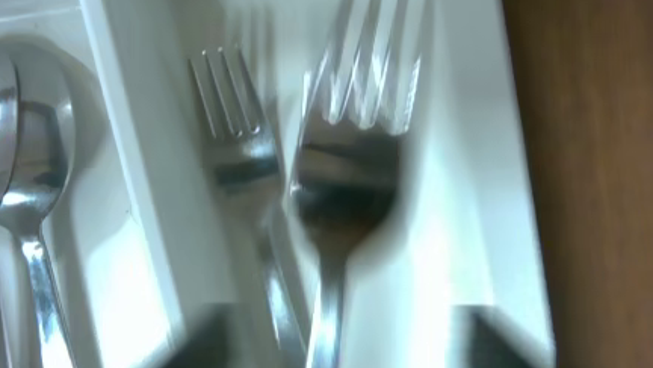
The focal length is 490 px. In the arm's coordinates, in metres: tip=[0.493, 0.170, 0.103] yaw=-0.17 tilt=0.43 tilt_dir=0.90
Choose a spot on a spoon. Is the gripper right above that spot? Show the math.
Spoon: at (47, 124)
Going straight down, the gripper lands at: (288, 220)
Gap right in the image ≈ -0.086 m
Gap up in the image ≈ 0.038 m
Image right, in the arm's axes = (cos(yaw), sin(yaw)) = (cos(-0.17), sin(-0.17)) = (0.986, -0.169)
Image up, in the arm's axes = (-sin(yaw), cos(yaw)) = (0.169, 0.986)
Move = gap right × image right + gap up × image up = -0.086 × (0.986, -0.169) + 0.038 × (0.169, 0.986) = (-0.078, 0.052) m
Target = tip + move = (0.493, 0.170) + (-0.078, 0.052) = (0.415, 0.222) m
Distance to move = √((-0.078)² + 0.052²) = 0.094 m
Lined up (within 0.02 m)? 0.094 ≥ 0.02, so no
